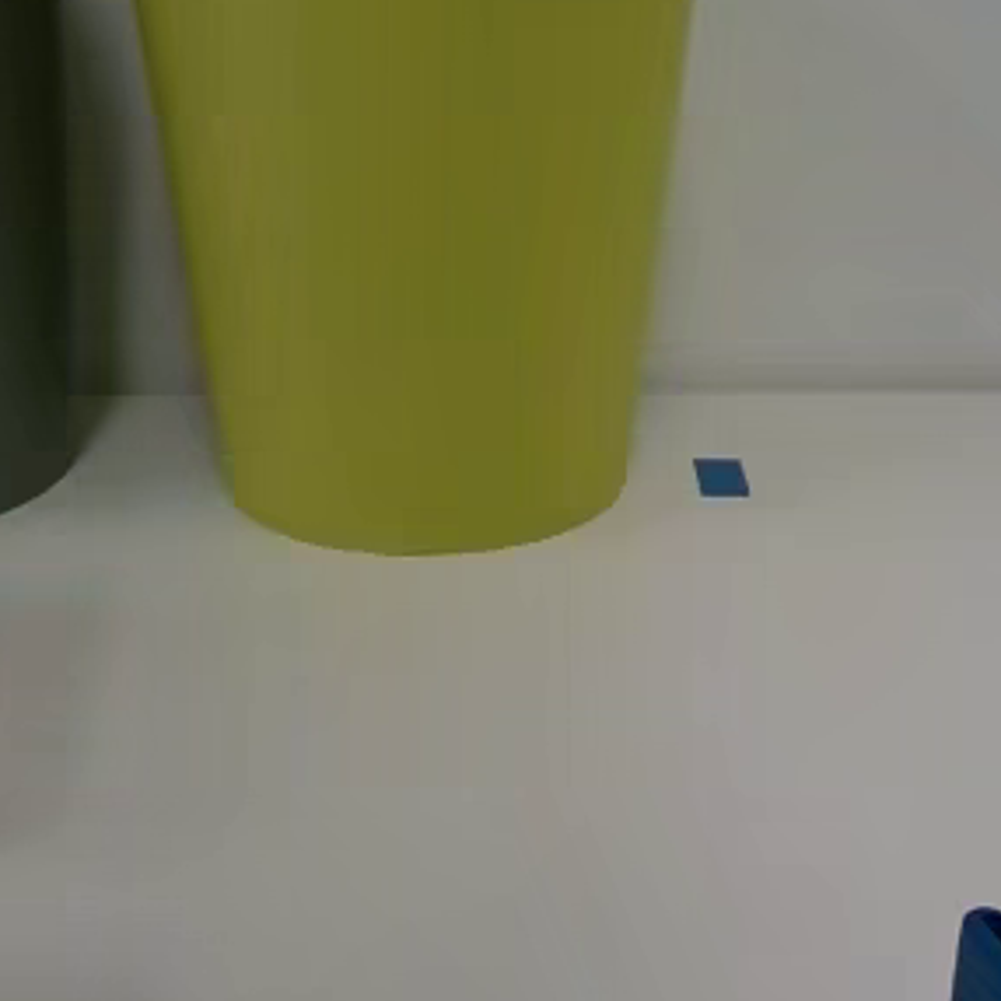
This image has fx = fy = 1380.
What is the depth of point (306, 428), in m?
0.463
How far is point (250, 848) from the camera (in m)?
0.332
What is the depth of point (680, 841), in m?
0.334
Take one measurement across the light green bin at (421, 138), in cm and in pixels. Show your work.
True size ≈ 16.3 cm
Edge pixels: (173, 178), (663, 178)
Size in pixels = 663 - 173 = 490 px
